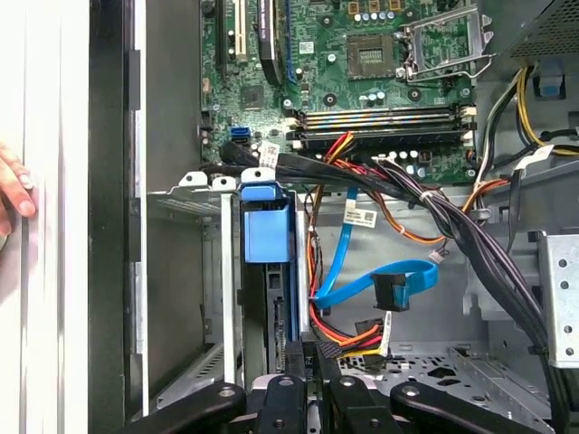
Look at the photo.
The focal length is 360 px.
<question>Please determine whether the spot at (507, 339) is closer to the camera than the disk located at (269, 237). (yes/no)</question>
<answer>No</answer>
